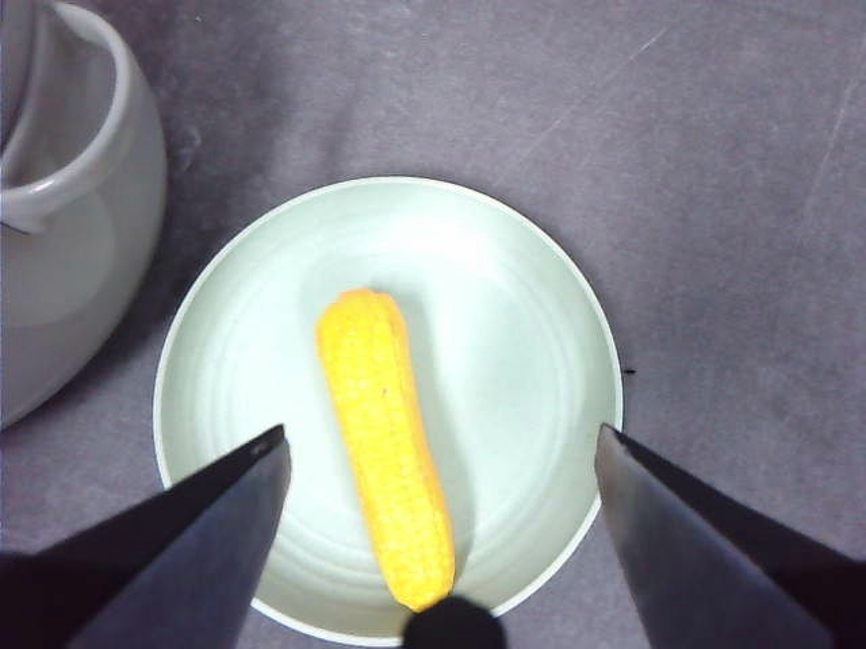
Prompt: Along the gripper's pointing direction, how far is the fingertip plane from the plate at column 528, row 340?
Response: 151 millimetres

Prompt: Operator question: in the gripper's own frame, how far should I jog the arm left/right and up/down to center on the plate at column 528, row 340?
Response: Right 41 millimetres and down 40 millimetres

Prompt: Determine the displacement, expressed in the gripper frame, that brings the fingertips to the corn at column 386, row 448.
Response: Left 23 millimetres, down 64 millimetres and forward 95 millimetres

